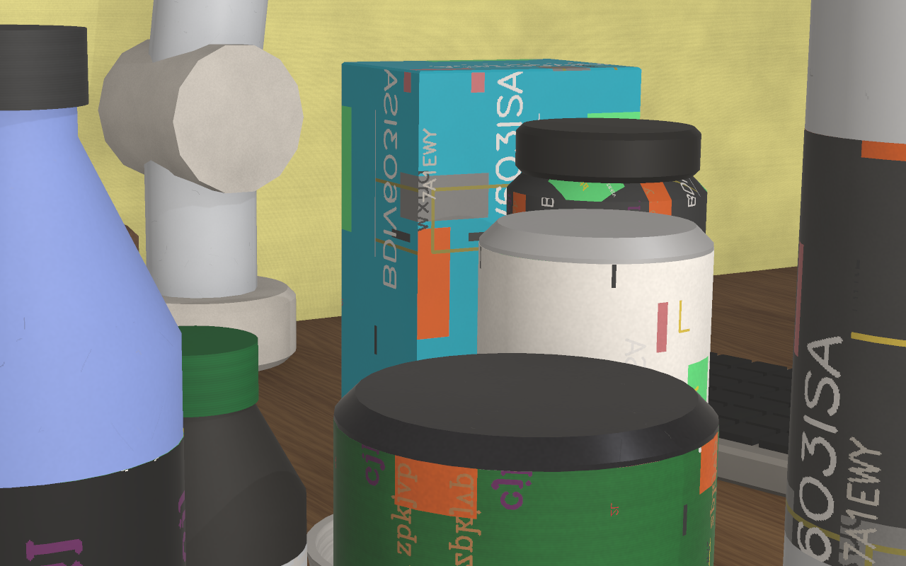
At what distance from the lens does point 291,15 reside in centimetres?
89.5

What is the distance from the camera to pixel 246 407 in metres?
0.354

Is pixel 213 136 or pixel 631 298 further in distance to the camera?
pixel 213 136

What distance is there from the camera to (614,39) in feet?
3.317

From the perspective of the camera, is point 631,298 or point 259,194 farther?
point 259,194

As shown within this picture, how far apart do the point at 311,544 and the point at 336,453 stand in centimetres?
17.3

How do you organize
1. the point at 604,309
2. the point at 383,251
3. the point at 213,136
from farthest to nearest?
the point at 213,136 > the point at 383,251 > the point at 604,309

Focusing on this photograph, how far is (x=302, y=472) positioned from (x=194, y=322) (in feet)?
0.537

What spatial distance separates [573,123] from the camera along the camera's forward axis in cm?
53.1

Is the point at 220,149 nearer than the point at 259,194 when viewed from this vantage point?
Yes

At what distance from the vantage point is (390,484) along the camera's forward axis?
11.78 inches

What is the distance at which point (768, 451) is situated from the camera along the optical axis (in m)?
0.632

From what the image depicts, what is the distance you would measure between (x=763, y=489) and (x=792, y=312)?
13.91 inches

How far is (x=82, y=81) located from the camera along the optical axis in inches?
11.25

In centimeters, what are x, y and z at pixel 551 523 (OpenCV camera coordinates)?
(1.7, 4.1, 29.1)

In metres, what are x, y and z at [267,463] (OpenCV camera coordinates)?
(-0.039, 0.038, 0.354)

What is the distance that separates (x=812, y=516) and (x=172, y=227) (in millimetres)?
435

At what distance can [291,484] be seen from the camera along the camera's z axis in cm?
35.9

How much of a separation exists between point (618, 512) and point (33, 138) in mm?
118

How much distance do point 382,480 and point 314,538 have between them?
0.193 m

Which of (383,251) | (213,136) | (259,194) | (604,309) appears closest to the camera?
(604,309)

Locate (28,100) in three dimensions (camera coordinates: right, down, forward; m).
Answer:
(-0.070, -0.030, 0.276)

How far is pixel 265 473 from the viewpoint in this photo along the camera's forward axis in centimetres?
35.3
